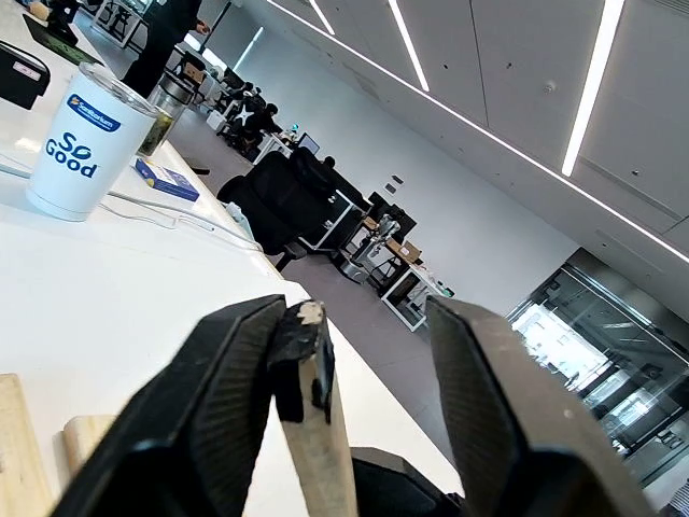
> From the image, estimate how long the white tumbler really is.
178 millimeters
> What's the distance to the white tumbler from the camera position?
359 millimeters
